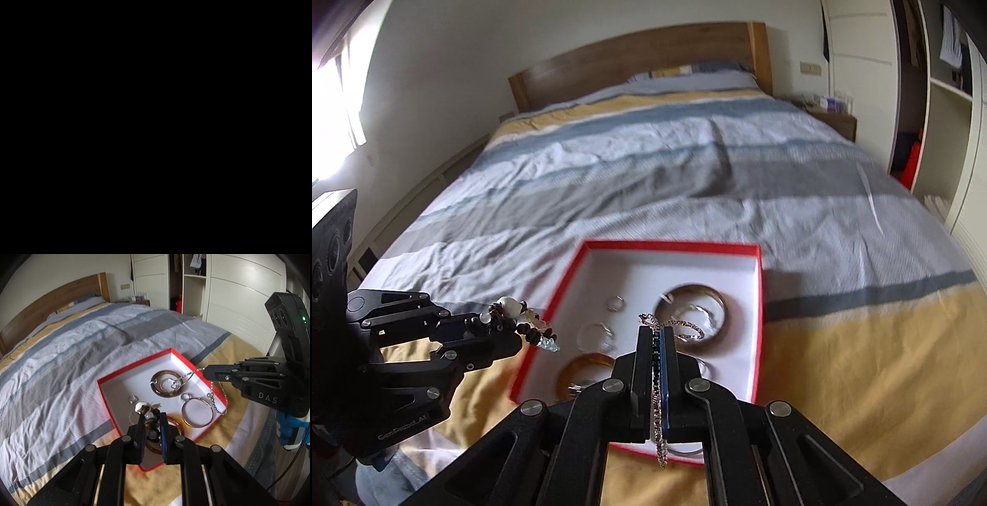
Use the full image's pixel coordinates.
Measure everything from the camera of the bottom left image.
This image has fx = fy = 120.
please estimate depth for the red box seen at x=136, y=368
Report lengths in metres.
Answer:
0.280
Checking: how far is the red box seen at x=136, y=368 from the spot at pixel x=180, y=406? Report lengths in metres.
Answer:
0.135
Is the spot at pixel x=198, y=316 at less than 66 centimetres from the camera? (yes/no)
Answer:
No
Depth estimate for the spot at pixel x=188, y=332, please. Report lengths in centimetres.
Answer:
42.0
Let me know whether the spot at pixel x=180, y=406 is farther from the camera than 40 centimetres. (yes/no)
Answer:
No
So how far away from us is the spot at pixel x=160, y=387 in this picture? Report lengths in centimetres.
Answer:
27.0
